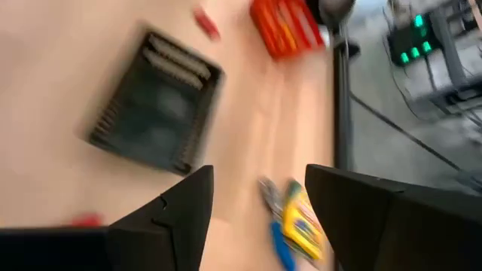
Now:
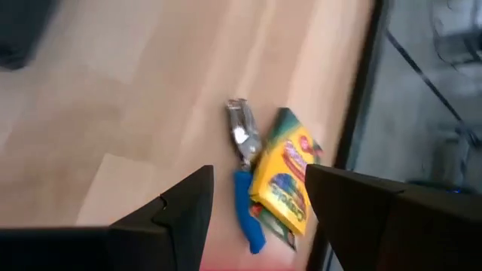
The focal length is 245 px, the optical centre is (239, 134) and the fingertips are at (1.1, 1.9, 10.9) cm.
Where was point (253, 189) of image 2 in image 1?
[284, 229]
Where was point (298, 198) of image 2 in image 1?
[313, 235]
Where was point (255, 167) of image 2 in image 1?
[282, 218]
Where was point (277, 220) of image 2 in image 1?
[302, 249]
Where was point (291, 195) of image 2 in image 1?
[308, 233]
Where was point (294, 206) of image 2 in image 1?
[311, 241]
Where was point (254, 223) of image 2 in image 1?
[287, 252]
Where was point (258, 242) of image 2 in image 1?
[292, 268]
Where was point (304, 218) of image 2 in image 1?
[320, 249]
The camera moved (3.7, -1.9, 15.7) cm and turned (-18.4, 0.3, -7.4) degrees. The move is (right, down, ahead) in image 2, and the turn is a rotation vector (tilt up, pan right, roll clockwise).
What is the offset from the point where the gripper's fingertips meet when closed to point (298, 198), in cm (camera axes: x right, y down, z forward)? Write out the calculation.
In image 1: (313, 235)
Lens distortion: small
Without the rotation = (313, 235) rotated by (18.4, -0.3, 7.4) degrees = (298, 159)
Parallax in y = 159 − 198 = -39 px
Pixels from centre = 159 − 134 = 25 px
Depth = (focal length × move down − pixels from centre × move ahead) / parallax = (245 × (-1.9) − 25 × 15.7) / (-39) = (-465.5 − 392.5) / (-39) = -858 / (-39) = 22.0 cm
Right of the camera = (x − centre x) × depth / focal length = (298 − 239) × 22.0 / 245 = 5.3 cm
Down from the camera = (y − centre y) × depth / focal length = (198 − 134) × 22.0 / 245 = 5.7 cm
From the fingertips = (right, down, depth) − fingertips = (5.3, 5.7, 22.0) − (1.1, 1.9, 10.9) = (4.2, 3.8, 11.1) cm
Between the fingers? no
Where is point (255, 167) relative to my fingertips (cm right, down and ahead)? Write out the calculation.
In image 1: (282, 218)
Lens distortion: small
Without the rotation = (282, 218) rotated by (18.4, -0.3, 7.4) degrees = (273, 141)
Parallax in y = 141 − 167 = -26 px
Pixels from centre = 141 − 134 = 7 px
Depth = (focal length × move down − pixels from centre × move ahead) / parallax = (245 × (-1.9) − 7 × 15.7) / (-26) = (-465.5 − 109.9) / (-26) = -575.4 / (-26) = 22.1 cm
Right of the camera = (x − centre x) × depth / focal length = (255 − 239) × 22.1 / 245 = 1.4 cm
Down from the camera = (y − centre y) × depth / focal length = (167 − 134) × 22.1 / 245 = 3.0 cm
From the fingertips = (right, down, depth) − fingertips = (1.4, 3.0, 22.1) − (1.1, 1.9, 10.9) = (0.3, 1.1, 11.2) cm
Between the fingers? no
